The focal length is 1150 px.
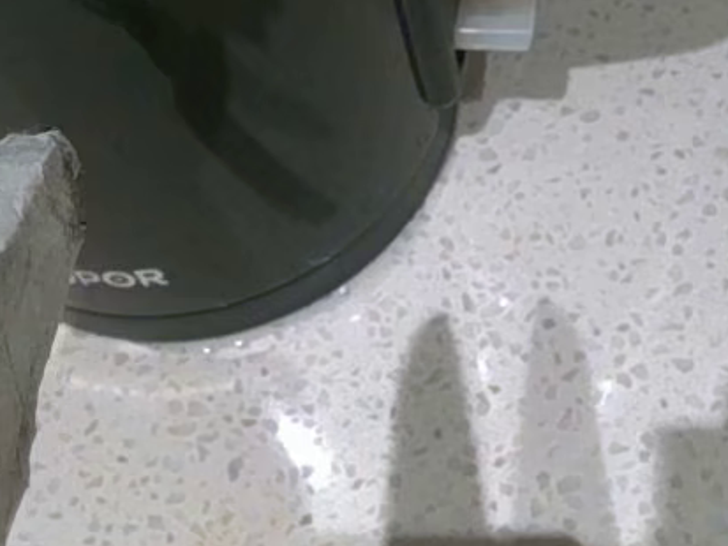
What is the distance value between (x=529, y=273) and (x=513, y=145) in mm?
38

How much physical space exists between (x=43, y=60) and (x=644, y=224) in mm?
157

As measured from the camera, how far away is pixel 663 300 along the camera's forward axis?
0.911ft

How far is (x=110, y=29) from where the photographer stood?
0.633 feet

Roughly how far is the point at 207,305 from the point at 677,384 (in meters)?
0.11

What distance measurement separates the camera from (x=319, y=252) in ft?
0.90

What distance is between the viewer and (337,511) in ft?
0.88

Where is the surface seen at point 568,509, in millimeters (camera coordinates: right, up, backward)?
(46, -53, -260)

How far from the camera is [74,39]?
0.634 feet

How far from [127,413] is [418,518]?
0.08m

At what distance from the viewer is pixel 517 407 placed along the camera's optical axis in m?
0.27

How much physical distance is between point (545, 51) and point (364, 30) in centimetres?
10.0

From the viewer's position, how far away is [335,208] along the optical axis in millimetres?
265

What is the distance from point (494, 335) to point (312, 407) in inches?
1.86

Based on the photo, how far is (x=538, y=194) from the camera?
11.64 inches

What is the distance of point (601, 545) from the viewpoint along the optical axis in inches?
10.06

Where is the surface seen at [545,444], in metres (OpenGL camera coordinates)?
(0.042, -0.039, -0.267)

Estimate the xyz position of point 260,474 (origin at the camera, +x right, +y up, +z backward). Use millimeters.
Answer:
(-24, -47, -275)
